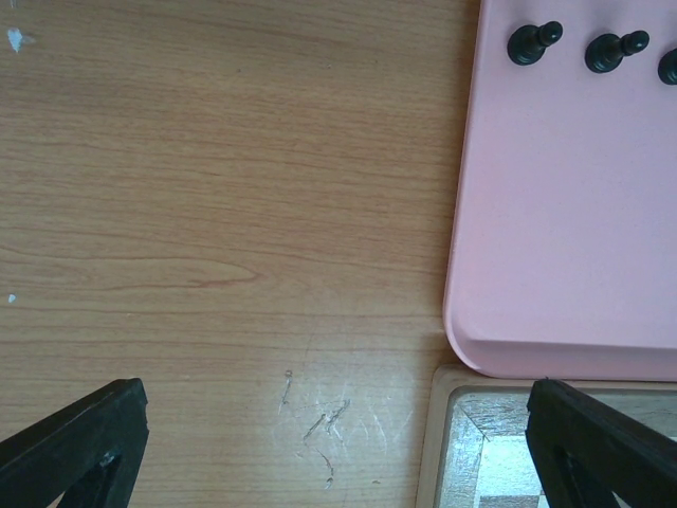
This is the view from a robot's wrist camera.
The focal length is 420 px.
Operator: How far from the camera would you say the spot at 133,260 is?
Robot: about 18.3 centimetres
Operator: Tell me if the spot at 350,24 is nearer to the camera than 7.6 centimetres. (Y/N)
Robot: N
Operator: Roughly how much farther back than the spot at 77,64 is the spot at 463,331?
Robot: about 3.4 centimetres
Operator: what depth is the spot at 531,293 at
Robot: about 20.2 centimetres
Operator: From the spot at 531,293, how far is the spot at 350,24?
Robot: about 14.9 centimetres
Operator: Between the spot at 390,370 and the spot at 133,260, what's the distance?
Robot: about 13.1 centimetres
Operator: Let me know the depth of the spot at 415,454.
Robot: about 21.6 centimetres
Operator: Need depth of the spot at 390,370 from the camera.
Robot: about 20.6 centimetres
